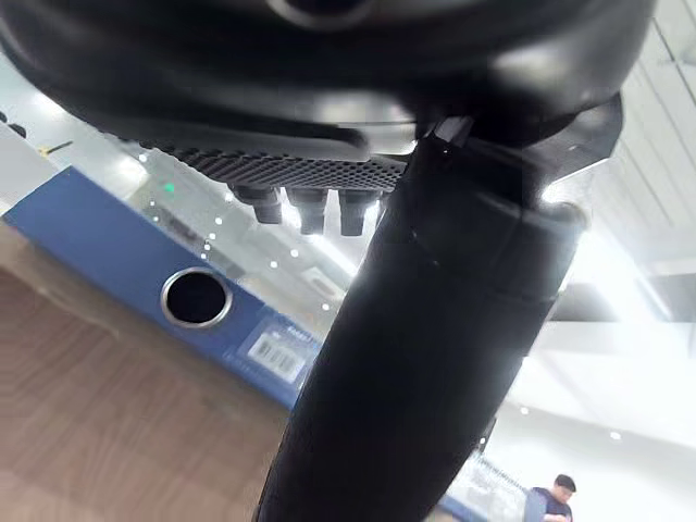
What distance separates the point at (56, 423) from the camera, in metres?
0.438 m.
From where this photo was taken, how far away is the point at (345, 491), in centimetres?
6.0 cm.
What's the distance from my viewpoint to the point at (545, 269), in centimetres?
4.8 cm.
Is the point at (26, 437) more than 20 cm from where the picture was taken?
Yep.
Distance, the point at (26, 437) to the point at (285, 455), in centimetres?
58.1 cm.
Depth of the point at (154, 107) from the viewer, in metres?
0.046 m.
